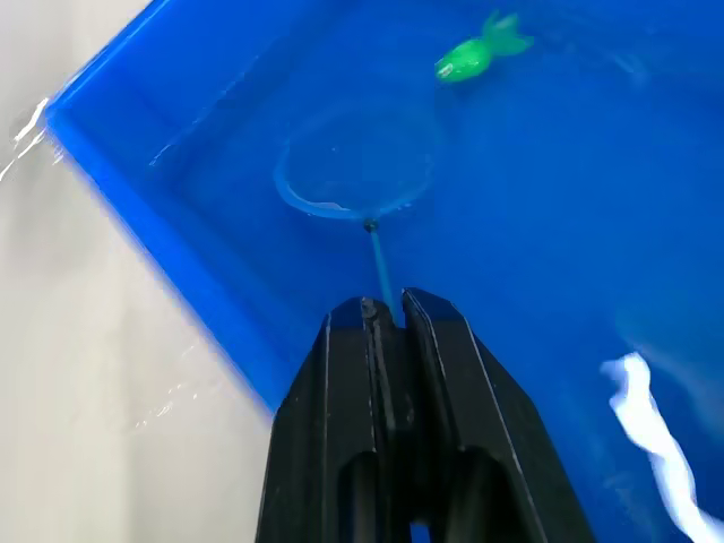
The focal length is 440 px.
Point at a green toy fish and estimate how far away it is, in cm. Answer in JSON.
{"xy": [501, 40], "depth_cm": 17.8}
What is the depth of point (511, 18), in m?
0.18
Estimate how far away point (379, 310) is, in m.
0.08
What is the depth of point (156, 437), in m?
0.20
